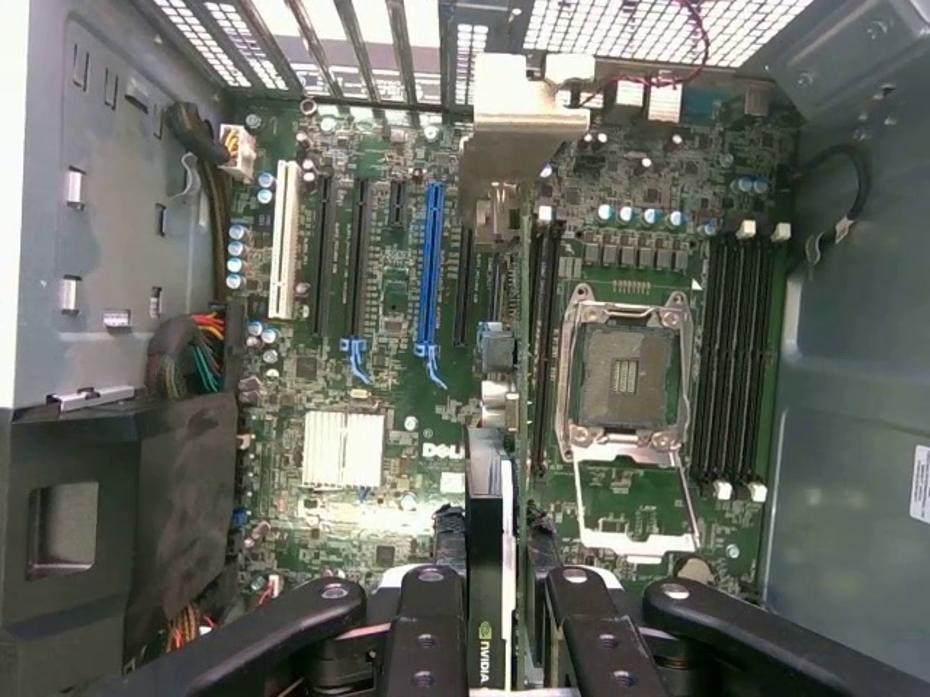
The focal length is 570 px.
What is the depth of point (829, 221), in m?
0.299
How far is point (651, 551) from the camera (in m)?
0.283
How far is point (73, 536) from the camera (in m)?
0.198
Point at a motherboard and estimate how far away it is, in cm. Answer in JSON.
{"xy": [382, 315], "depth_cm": 32.6}
